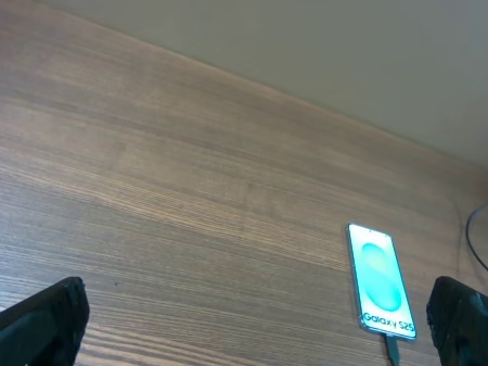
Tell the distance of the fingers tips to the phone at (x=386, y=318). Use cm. 35.0
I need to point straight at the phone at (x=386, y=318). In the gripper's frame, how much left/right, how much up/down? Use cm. 14.0 right; 24.5 down
